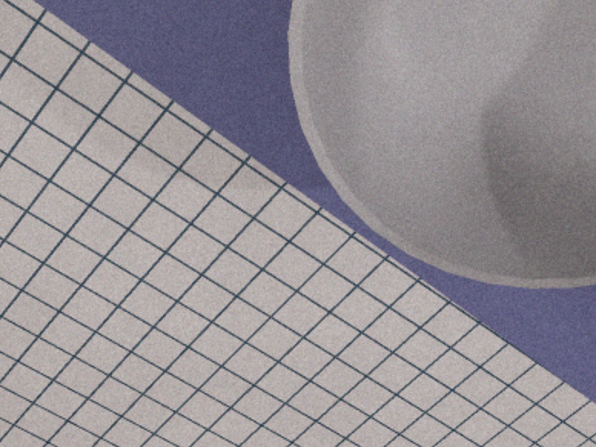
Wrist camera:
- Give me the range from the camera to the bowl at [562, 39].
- 22.9 cm
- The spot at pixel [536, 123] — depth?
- 24.3 cm
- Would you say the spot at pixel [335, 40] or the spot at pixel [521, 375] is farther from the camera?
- the spot at pixel [521, 375]
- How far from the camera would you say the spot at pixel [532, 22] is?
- 22.7 cm
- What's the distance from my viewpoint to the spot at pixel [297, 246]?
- 27.3 cm
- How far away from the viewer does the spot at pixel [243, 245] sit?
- 27.3 cm
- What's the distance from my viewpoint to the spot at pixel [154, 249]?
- 27.5 cm
